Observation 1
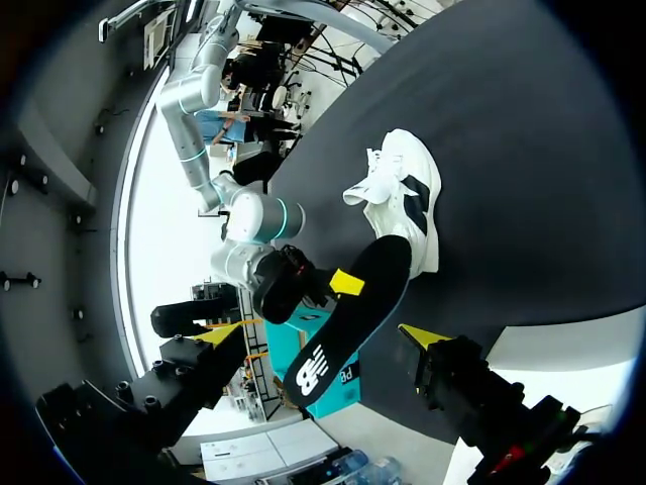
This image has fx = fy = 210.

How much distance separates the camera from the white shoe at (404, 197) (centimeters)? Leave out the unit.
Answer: 31.9
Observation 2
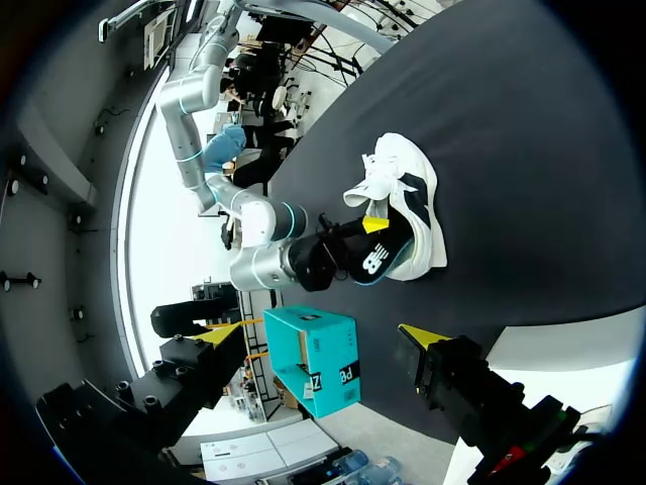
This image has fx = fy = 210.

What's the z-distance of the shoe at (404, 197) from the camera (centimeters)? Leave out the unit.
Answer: 31.7
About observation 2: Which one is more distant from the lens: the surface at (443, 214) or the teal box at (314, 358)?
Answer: teal box at (314, 358)
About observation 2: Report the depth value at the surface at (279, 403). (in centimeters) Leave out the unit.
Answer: 297.5
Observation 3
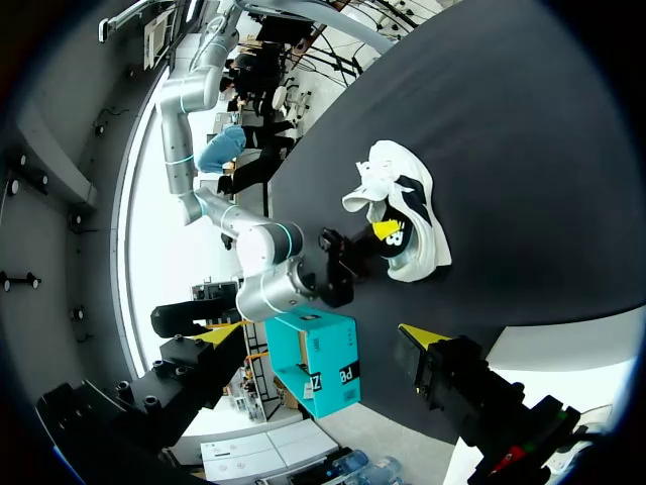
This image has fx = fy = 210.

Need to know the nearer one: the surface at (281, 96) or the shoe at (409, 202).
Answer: shoe at (409, 202)
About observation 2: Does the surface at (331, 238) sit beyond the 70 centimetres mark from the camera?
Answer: no
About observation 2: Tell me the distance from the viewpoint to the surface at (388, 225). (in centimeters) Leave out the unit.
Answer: 31.5
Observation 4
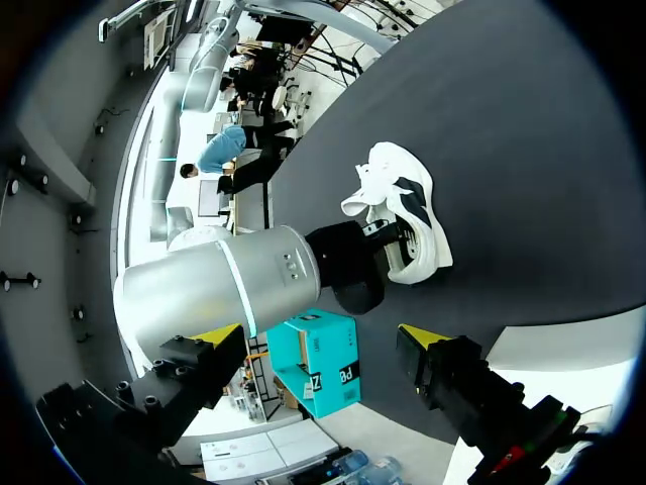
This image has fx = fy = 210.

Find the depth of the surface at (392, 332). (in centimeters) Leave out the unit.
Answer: 44.7
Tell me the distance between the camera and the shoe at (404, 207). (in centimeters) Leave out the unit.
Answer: 30.7
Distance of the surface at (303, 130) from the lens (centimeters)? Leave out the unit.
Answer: 249.2
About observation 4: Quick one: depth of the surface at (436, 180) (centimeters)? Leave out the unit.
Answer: 34.0
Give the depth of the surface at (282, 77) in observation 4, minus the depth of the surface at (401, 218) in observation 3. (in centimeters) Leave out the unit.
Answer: 289.3
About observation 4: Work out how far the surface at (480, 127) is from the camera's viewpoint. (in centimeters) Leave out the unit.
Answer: 24.1
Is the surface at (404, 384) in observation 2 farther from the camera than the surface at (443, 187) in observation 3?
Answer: yes
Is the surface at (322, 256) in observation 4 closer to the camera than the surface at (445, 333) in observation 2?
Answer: yes
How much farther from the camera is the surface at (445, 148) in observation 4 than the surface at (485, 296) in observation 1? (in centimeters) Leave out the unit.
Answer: 4.6
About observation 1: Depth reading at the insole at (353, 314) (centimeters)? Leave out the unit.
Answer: 24.1
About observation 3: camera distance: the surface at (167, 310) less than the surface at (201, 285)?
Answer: yes
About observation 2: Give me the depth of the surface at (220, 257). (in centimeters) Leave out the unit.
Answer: 296.7
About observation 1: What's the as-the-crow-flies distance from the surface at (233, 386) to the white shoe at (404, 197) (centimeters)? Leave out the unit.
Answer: 370.2
